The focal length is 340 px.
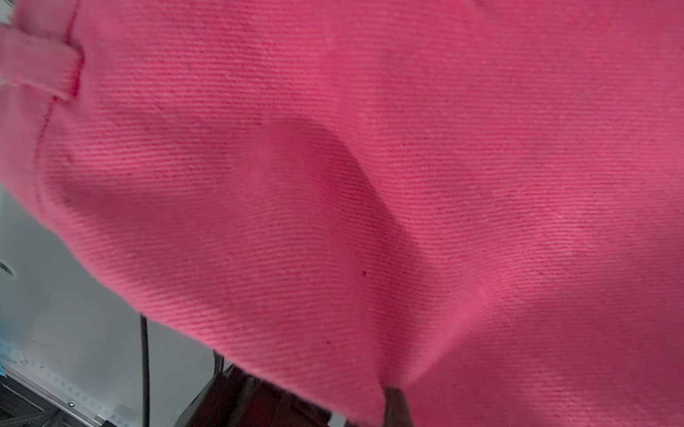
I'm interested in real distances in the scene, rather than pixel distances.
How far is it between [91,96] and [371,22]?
77 mm

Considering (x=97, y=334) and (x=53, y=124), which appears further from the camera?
(x=97, y=334)

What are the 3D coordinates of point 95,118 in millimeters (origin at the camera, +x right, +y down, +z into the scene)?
(-64, -23, 98)

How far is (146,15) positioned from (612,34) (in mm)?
121

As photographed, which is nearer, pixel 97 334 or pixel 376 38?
pixel 376 38

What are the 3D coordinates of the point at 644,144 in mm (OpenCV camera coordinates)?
(81, -17, 83)

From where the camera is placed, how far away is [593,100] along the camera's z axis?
0.08 meters

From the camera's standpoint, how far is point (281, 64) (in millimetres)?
97

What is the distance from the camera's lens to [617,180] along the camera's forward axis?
0.09 metres

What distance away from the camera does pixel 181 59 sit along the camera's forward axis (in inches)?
3.77

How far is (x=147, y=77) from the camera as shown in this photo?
0.10m

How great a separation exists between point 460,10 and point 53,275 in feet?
0.99

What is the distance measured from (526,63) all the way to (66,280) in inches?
11.92

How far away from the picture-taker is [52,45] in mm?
101

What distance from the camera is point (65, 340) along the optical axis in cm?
28.4

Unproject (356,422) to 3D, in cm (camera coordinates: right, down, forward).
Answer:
(0.4, 4.7, 8.0)

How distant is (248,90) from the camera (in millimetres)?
98

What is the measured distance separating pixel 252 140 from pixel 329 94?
0.03 meters

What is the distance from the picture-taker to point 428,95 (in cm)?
9.1

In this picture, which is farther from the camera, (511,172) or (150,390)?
(150,390)
